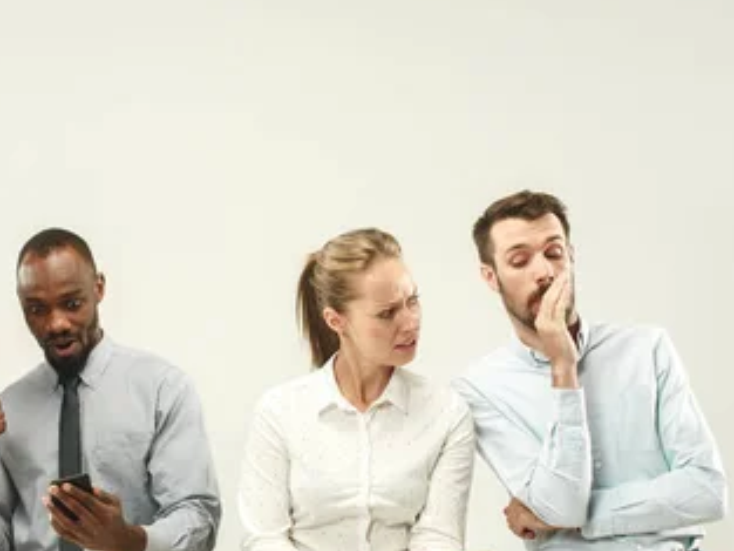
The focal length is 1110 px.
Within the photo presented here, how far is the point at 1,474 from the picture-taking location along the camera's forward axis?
2.76 m

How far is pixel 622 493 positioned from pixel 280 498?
2.70 feet

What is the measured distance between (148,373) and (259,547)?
2.21 ft

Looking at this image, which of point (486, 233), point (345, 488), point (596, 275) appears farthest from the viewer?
point (596, 275)

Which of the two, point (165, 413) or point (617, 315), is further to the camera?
point (617, 315)

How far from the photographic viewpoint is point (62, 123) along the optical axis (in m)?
3.33

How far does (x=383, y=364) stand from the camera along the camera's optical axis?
259 cm

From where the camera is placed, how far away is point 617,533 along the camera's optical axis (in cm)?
267

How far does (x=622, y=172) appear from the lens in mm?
3526

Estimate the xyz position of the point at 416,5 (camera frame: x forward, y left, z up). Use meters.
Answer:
(3.47, -0.15, 0.82)

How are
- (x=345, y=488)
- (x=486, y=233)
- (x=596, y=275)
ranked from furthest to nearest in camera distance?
(x=596, y=275)
(x=486, y=233)
(x=345, y=488)

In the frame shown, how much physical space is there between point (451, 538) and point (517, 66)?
162cm

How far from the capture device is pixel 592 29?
3528mm

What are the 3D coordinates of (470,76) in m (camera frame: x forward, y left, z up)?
(3.48, -0.31, 0.61)

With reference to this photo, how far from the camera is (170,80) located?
133 inches

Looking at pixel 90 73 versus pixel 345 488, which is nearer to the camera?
pixel 345 488

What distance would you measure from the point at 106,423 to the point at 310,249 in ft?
3.00

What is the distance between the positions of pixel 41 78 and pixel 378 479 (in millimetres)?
1686

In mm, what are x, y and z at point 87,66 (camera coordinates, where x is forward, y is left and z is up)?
(3347, 849, 636)

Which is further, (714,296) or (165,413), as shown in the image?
(714,296)

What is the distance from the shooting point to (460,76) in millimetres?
3481

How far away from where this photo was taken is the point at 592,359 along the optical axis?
2876 mm

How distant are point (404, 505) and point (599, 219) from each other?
1.36 metres
